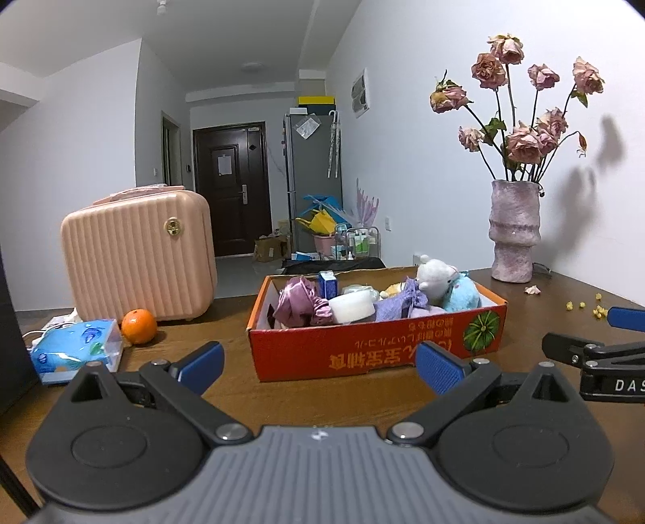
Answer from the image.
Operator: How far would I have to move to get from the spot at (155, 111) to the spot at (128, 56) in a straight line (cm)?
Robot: About 80.9 cm.
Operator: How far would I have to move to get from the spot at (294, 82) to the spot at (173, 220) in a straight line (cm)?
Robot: About 449.8 cm.
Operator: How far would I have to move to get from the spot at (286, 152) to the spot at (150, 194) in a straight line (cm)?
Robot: About 270.0 cm.
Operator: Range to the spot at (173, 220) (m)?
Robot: About 0.461 m.
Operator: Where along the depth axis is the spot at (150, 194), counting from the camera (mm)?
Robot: About 503 mm.
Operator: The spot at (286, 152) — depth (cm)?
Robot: About 297.9 cm.
